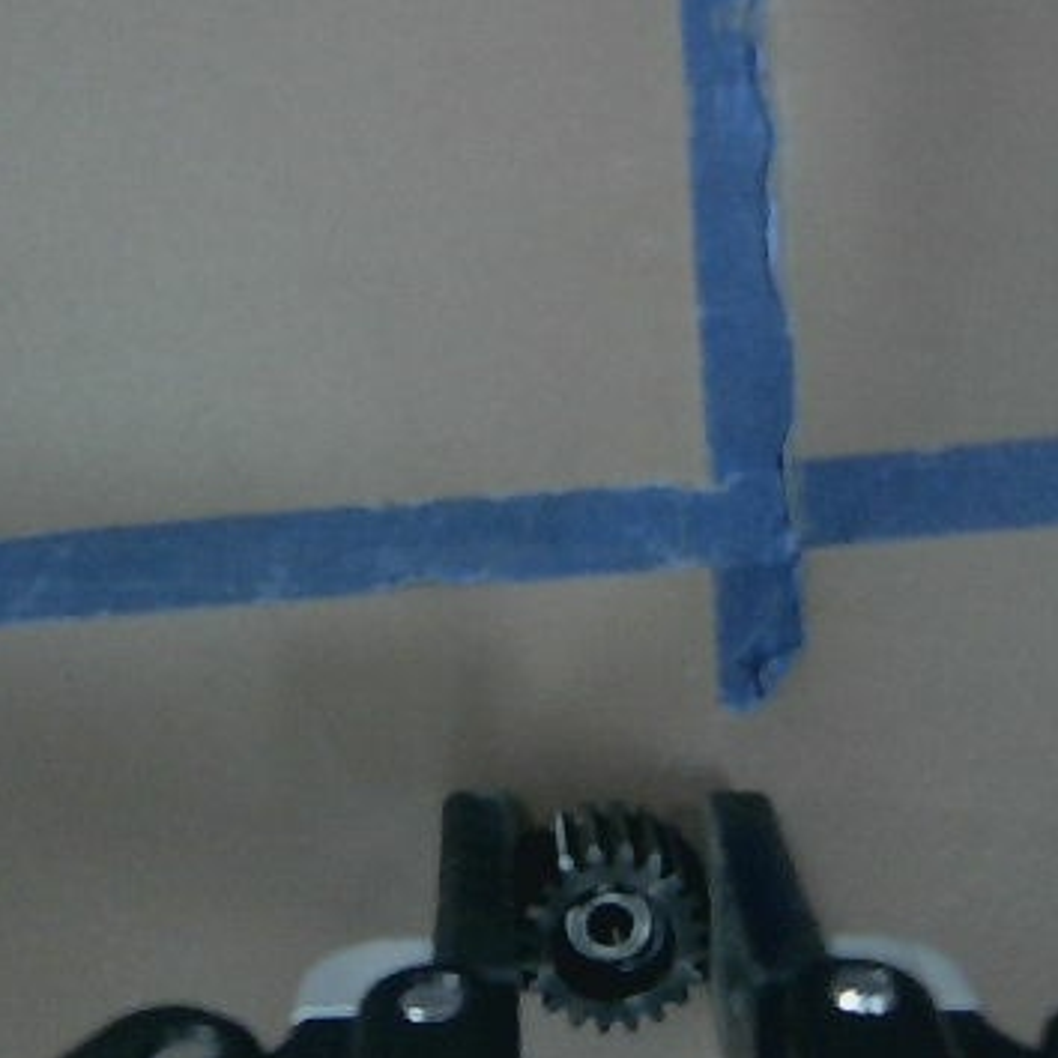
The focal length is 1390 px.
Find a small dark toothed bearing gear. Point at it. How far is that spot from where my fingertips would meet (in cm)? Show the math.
Where the fingertips would meet: at (605, 879), depth ≈ 16.0 cm
Small dark toothed bearing gear: at (614, 913), depth ≈ 14.7 cm
Forward = object depth - fingertip depth = 14.7 - 16.0 = -1.3 cm
Right of the fingertips ≈ 0.0 cm
Down from the fingertips ≈ -0.1 cm
Straight-line distance = √(forward² + right² + down²) = √((-1.3)² + 0.0² + (-0.1)²) = 1.3 cm
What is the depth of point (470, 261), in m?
0.147
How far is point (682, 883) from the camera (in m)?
0.135
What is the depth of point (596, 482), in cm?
15.1
